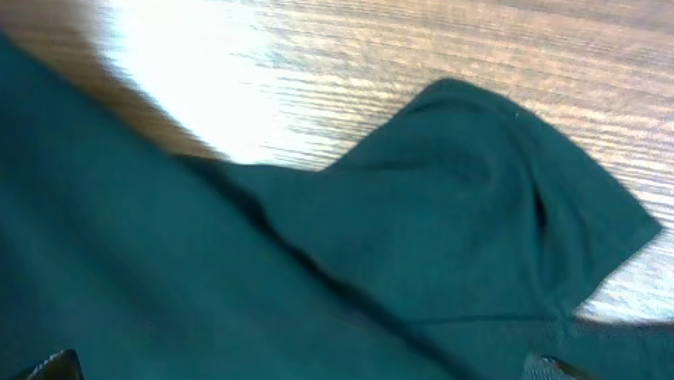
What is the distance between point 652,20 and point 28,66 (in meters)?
0.28

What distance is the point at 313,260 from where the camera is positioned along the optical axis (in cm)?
19.5

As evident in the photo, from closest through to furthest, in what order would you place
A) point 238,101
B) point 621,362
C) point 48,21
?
point 621,362 → point 238,101 → point 48,21

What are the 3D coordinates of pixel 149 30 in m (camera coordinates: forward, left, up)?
(0.217, 0.091, 0.077)

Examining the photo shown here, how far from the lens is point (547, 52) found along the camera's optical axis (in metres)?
0.18

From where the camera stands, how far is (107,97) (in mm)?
220

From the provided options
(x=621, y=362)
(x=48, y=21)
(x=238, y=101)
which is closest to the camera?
(x=621, y=362)

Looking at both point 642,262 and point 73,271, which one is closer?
point 642,262

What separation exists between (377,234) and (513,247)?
5.3cm

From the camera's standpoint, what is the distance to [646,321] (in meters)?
0.17

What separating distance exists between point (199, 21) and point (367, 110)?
0.298 feet

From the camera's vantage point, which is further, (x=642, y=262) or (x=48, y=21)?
(x=48, y=21)

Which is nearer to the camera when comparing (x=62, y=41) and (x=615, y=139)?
(x=615, y=139)

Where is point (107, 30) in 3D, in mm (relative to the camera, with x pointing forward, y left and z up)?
(222, 114, 79)

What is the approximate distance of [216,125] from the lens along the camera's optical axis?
0.683 feet

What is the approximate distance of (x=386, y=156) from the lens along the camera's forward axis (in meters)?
0.19

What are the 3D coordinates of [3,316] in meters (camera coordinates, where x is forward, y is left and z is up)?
(0.223, 0.174, -0.066)

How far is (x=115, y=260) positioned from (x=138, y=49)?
0.10 meters

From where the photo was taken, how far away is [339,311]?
19.3 cm

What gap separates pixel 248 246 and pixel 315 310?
0.04m

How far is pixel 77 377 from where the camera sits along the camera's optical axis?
0.09 meters

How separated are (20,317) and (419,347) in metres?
0.20

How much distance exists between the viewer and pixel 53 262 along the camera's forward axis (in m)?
0.22
